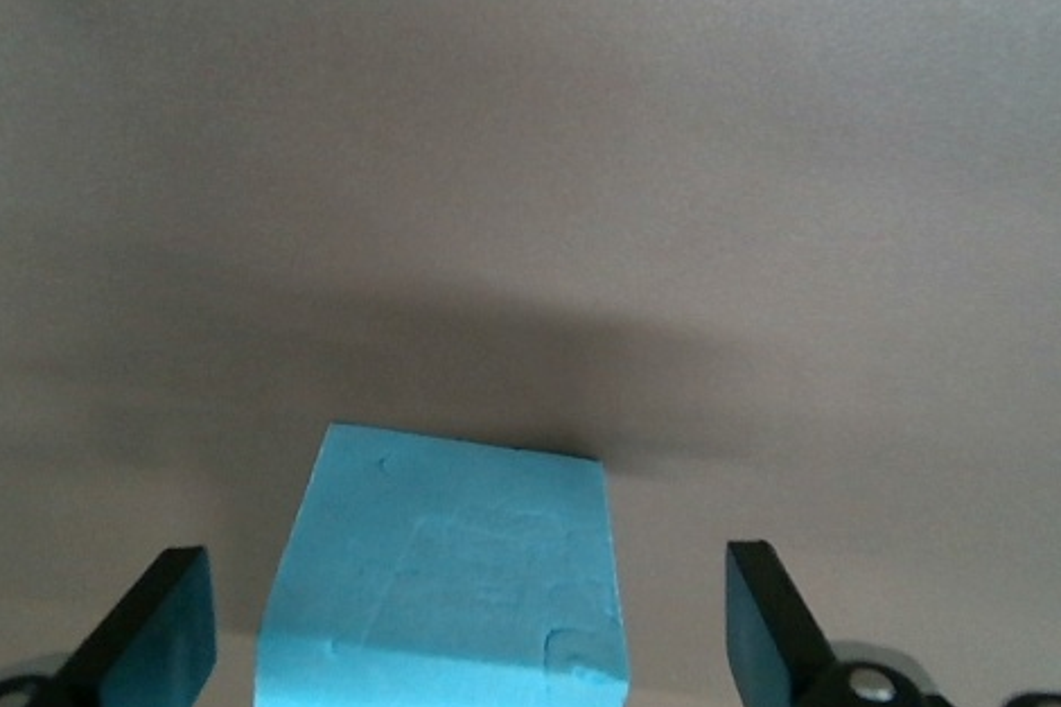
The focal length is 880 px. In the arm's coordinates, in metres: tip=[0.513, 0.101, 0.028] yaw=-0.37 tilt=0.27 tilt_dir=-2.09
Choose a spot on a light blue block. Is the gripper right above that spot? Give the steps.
Light blue block: at (441, 638)
Where the gripper would land: (471, 554)
Error right in the picture ≈ -0.004 m
Error up in the picture ≈ 0.001 m
Picture right, in the arm's axes = (cos(yaw), sin(yaw)) = (cos(-0.37), sin(-0.37)) = (0.932, -0.362)
Picture up, in the arm's axes = (-sin(yaw), cos(yaw)) = (0.362, 0.932)
Move = error right × picture right + error up × picture up = -0.004 × (0.932, -0.362) + 0.001 × (0.362, 0.932) = (-0.003, 0.002) m
Target = tip + move = (0.513, 0.101) + (-0.003, 0.002) = (0.510, 0.103) m
Length of the move = √((-0.003)² + 0.002²) = 0.004 m
Lined up (within 0.02 m)? 0.004 < 0.02, so yes
